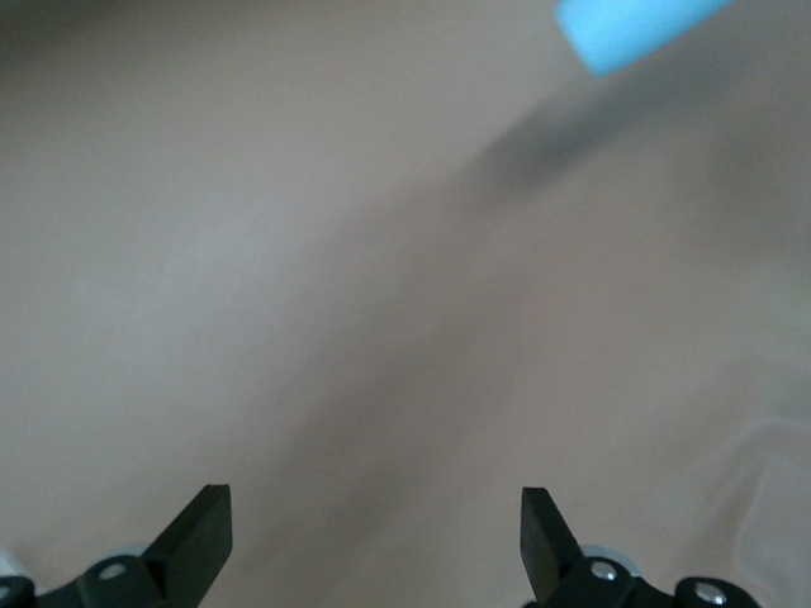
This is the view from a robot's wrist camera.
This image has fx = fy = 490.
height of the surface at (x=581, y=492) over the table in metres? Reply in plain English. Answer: Measured up from the table, the surface at (x=581, y=492) is at 0.000 m.
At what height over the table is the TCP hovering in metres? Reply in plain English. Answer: To bring its tips level with the table, the hand must descend 0.347 m.
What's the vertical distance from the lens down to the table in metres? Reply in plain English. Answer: The lens's height over the table is 0.508 m.
